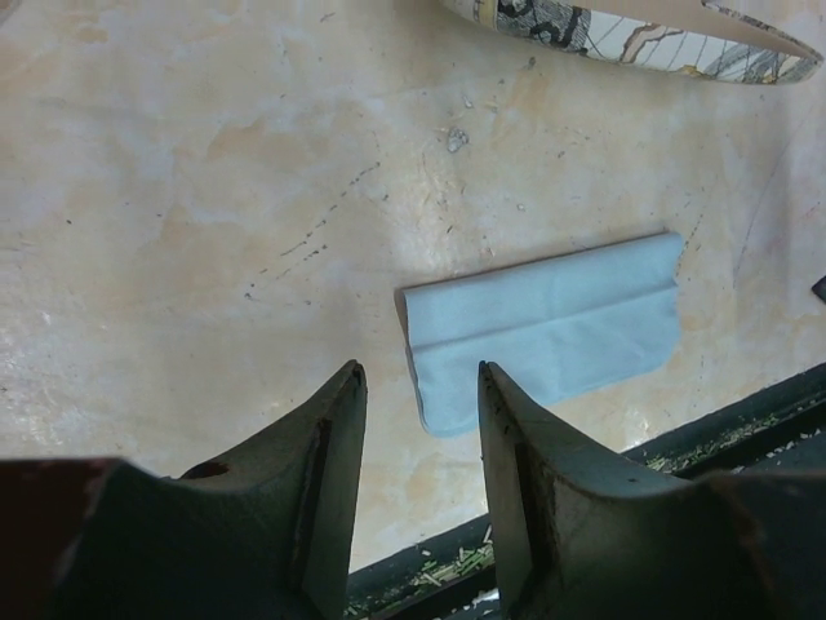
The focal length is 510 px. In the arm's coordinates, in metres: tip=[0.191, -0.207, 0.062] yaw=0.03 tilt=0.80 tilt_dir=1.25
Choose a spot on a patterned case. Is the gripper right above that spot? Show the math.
Patterned case: at (589, 32)
Going straight down, the gripper lands at: (379, 342)
Error right in the image: about 0.051 m
Error up in the image: about 0.101 m
Image right, in the arm's axes = (cos(yaw), sin(yaw)) = (cos(0.03), sin(0.03)) = (1.000, 0.030)
Image up, in the arm's axes = (-sin(yaw), cos(yaw)) = (-0.030, 1.000)
Move = error right * image right + error up * image up = 0.051 * (1.000, 0.030) + 0.101 * (-0.030, 1.000) = (0.048, 0.103) m
New position = tip + move = (0.191, -0.207) + (0.048, 0.103) = (0.239, -0.104) m
Distance to move = sqrt(0.048^2 + 0.103^2) = 0.114 m
Lined up (within 0.02 m)? 0.114 >= 0.02, so no
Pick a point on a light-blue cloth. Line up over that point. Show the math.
Light-blue cloth: at (584, 322)
Going straight down, the gripper lands at: (379, 342)
Error right in the image: about 0.095 m
Error up in the image: about 0.003 m
Image right, in the arm's axes = (cos(yaw), sin(yaw)) = (cos(0.03), sin(0.03)) = (1.000, 0.030)
Image up, in the arm's axes = (-sin(yaw), cos(yaw)) = (-0.030, 1.000)
Move = error right * image right + error up * image up = 0.095 * (1.000, 0.030) + 0.003 * (-0.030, 1.000) = (0.095, 0.006) m
New position = tip + move = (0.191, -0.207) + (0.095, 0.006) = (0.286, -0.201) m
Distance to move = sqrt(0.095^2 + 0.006^2) = 0.095 m
Lined up before the move (within 0.02 m)? 0.095 >= 0.02, so no
